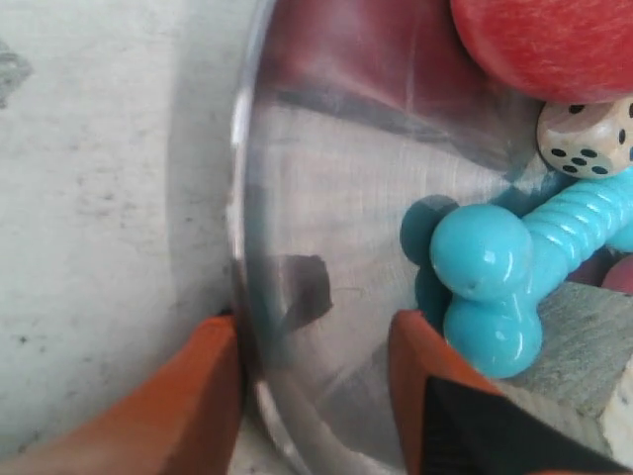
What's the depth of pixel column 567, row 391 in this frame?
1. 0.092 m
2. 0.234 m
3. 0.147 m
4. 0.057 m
3
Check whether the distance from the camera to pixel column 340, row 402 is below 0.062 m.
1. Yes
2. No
2
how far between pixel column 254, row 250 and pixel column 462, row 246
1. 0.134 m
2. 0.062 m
2
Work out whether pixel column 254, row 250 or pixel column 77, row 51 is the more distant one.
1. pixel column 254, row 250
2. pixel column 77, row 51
1
